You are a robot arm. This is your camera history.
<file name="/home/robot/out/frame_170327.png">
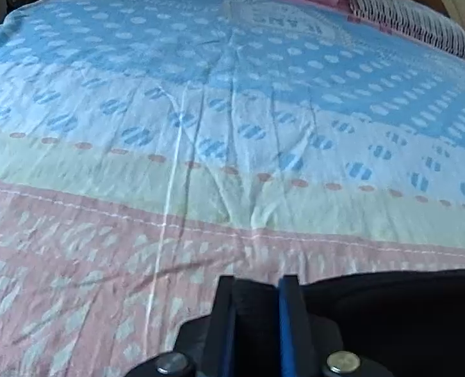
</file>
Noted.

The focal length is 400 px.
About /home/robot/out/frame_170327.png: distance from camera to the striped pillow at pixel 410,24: 127 centimeters
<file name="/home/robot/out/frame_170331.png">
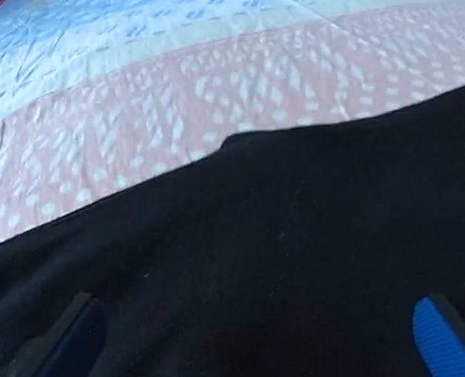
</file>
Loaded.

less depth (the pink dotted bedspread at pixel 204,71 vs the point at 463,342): The point at 463,342
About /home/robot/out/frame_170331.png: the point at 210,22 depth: 41 centimeters
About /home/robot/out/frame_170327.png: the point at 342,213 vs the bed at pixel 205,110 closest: The point at 342,213
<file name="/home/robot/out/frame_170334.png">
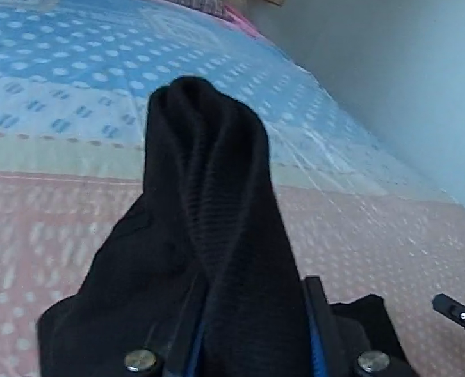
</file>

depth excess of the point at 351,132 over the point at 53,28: 29 centimeters
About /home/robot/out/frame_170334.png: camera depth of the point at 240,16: 174 centimeters
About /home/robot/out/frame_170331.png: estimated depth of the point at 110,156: 25 centimeters
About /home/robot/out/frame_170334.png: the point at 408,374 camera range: 7 centimeters
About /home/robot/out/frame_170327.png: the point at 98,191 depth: 28 centimeters
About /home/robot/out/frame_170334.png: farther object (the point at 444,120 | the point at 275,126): The point at 444,120
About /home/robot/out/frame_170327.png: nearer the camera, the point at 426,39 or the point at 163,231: The point at 163,231
